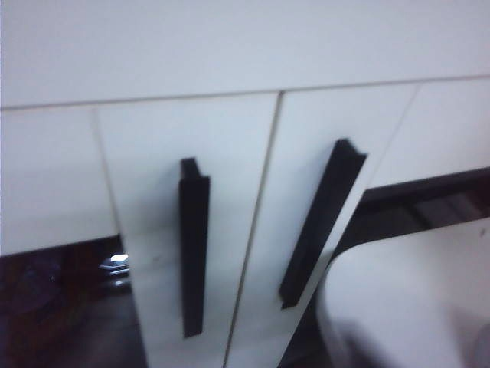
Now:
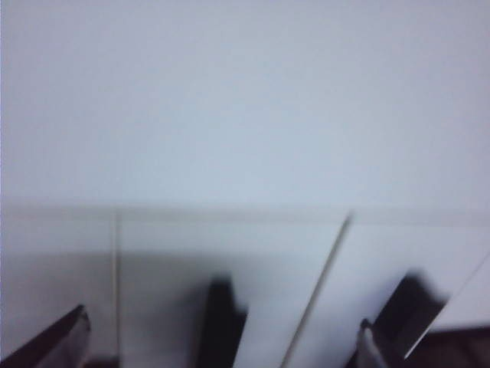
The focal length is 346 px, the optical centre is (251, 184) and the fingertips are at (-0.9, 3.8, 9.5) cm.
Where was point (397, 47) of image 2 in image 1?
out of view
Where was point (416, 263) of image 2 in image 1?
[343, 133]
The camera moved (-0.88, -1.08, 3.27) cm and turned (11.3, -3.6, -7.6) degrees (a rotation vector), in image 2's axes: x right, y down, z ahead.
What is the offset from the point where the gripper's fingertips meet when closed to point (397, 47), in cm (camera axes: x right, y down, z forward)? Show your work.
Same point in image 1: out of view, so can't triangulate
Depth ≈ 7.7 cm
Right of the camera = (x − centre x) × depth / focal length = (397 − 251) × 7.7 / 346 = 3.2 cm
Down from the camera = (y − centre y) × depth / focal length = (47 − 184) × 7.7 / 346 = -3.0 cm
From the fingertips = (right, down, depth) − fingertips = (3.2, -3.0, 7.7) − (-0.9, 3.8, 9.5) = (4.1, -6.8, -1.8) cm
Is that point where the fingertips would close? no
